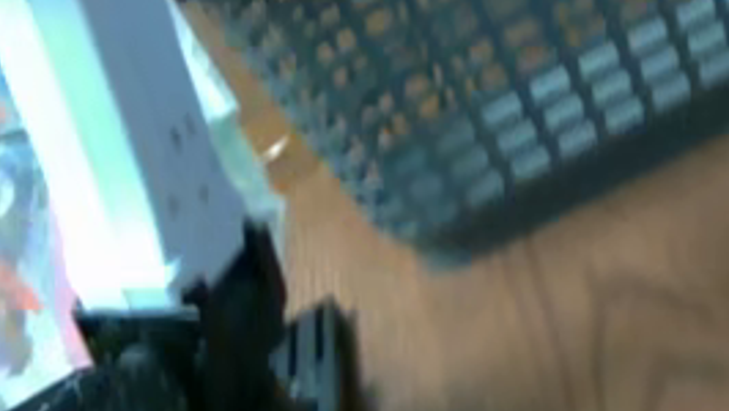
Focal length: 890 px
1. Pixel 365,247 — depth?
765 mm.
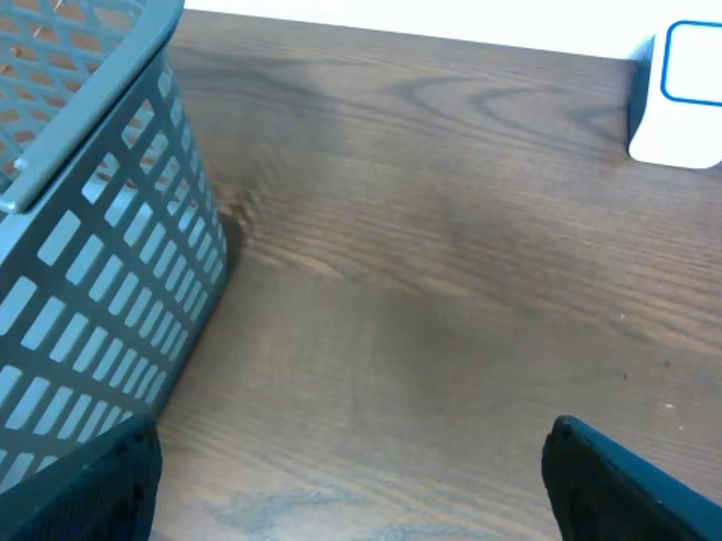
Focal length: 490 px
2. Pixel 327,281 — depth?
470 mm.
